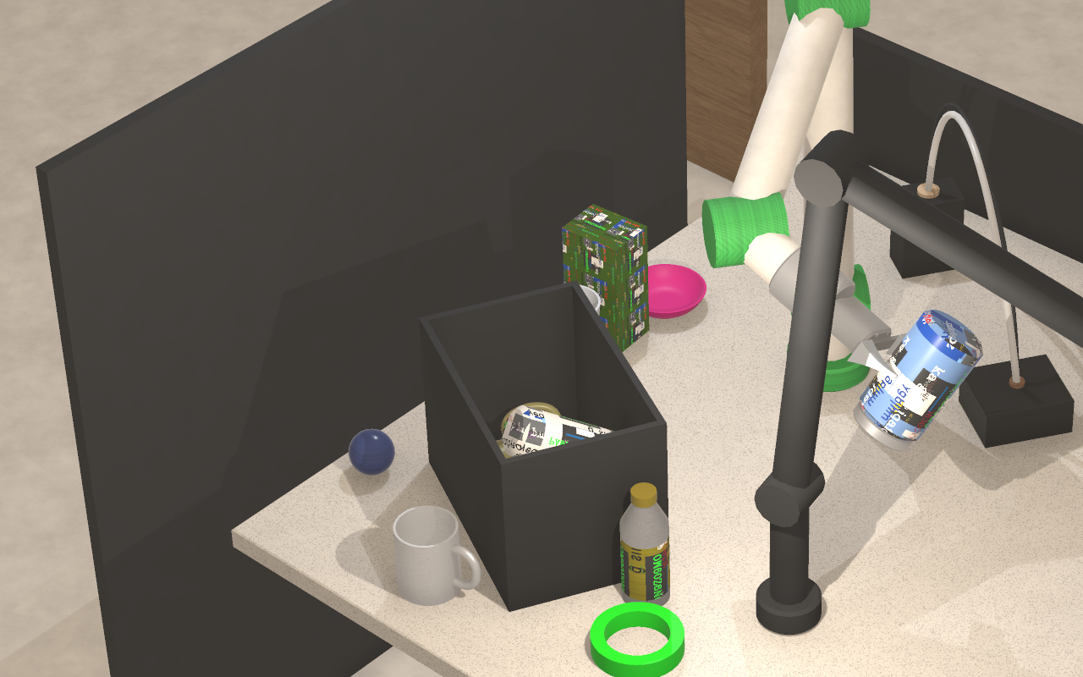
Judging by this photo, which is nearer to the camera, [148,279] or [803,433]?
[803,433]

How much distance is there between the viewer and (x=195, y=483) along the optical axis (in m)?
4.529

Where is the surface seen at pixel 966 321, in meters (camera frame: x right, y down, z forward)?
(0.545, -0.022, 4.487)

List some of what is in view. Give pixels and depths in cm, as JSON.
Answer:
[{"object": "ball", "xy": [371, 452], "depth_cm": 424.0}, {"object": "bowl", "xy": [673, 290], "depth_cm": 455.4}]

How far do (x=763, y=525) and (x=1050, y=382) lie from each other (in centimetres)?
41.5

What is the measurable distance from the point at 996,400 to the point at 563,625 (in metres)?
0.630

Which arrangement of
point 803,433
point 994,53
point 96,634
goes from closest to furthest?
point 803,433
point 96,634
point 994,53

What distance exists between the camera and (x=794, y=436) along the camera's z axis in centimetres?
385.2

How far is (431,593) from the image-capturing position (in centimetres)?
406.9

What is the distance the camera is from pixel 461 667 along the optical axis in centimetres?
399.3

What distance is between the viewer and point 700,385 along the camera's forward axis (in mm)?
4398

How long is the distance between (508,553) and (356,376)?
739 mm

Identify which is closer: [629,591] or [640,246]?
[629,591]

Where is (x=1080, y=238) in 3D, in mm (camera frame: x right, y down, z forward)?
(702, -131, 4560)

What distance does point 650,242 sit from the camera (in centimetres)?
509.2

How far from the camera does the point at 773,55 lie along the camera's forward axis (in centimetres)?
623.7

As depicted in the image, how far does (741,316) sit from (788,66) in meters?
0.524

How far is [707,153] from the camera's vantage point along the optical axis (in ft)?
19.446
